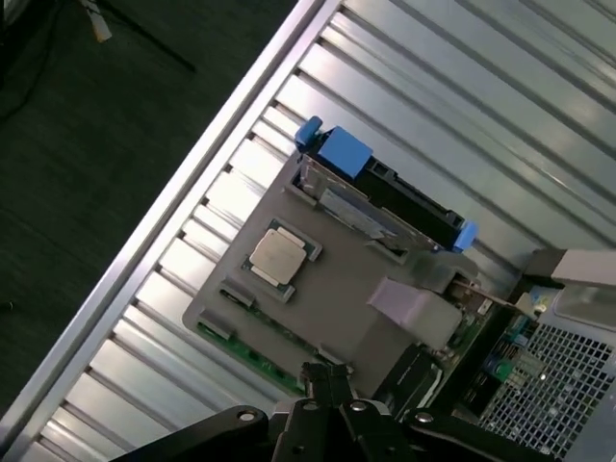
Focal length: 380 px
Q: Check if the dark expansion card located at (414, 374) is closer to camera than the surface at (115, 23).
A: yep
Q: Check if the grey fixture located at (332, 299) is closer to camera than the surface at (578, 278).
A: nope
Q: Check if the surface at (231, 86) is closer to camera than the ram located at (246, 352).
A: nope
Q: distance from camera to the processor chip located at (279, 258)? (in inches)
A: 13.9 inches or so.
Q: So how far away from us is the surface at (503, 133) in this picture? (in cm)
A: Roughly 38.4 centimetres from the viewpoint.
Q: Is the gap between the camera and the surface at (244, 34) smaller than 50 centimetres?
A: nope
